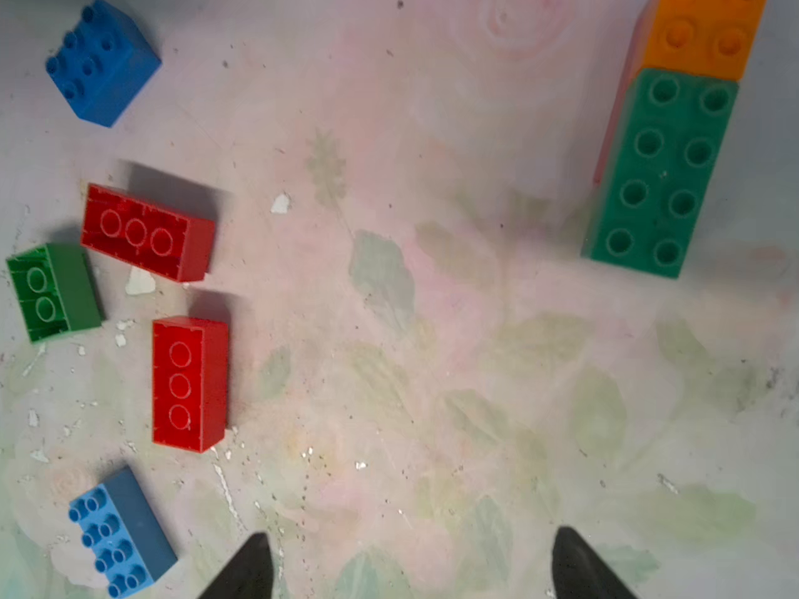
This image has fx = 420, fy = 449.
If the robot picked up the small green brick located at (51, 276) and set it down at the orange brick located at (706, 5), would the object move farther from the camera or closer to the camera?
Answer: closer
Which direction, right or left, would a robot push the dark blue brick located at (101, 67) to get it to the orange brick located at (706, 5)?
Answer: right
Given a maximum jaw aperture of 2 centimeters, is the red lego brick located at (151, 237) too wide to be grasped between the jaws?
Answer: yes
